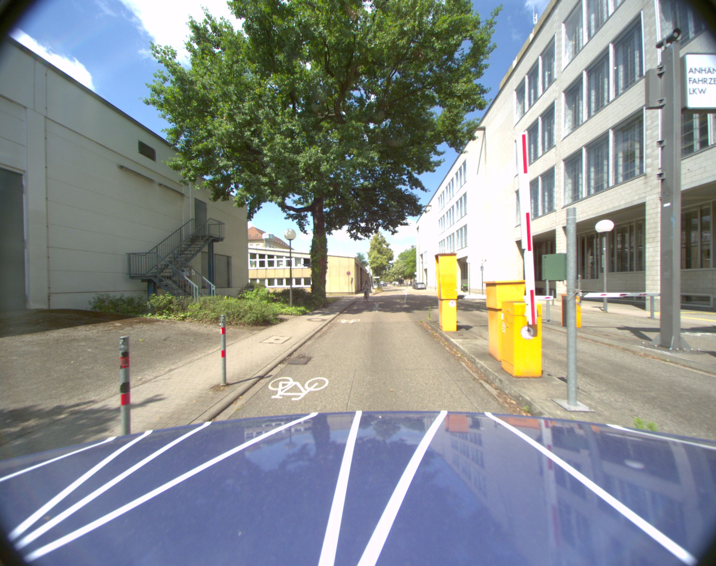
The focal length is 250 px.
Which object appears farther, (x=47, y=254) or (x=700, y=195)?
(x=700, y=195)

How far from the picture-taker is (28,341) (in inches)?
208

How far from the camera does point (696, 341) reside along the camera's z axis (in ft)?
19.7

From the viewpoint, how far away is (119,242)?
10.4 metres

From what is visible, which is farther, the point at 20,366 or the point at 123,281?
the point at 123,281

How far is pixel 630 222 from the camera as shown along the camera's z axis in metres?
14.5

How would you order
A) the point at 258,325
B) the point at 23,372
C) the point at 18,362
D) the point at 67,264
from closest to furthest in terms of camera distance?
the point at 23,372 → the point at 18,362 → the point at 258,325 → the point at 67,264

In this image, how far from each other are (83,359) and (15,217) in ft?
22.0

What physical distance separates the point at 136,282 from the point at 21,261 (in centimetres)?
304

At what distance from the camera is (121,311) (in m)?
7.99

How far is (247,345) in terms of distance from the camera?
6391 mm

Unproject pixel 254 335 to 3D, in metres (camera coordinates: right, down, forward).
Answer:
(-3.09, 1.48, 7.43)

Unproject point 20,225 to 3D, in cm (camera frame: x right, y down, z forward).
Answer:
(-1020, -182, 756)

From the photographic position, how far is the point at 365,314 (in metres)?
12.7

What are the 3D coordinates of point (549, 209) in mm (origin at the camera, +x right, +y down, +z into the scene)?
(13253, -5306, 17505)

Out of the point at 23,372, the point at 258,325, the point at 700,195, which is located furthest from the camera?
the point at 700,195

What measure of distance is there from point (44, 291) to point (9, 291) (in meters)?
0.70

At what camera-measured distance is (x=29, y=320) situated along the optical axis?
22.1 ft

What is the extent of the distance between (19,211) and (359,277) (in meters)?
41.0

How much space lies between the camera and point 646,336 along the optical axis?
6555mm

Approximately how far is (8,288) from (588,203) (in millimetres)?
24071

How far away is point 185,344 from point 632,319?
47.6 ft

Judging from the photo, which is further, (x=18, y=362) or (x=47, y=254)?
(x=47, y=254)
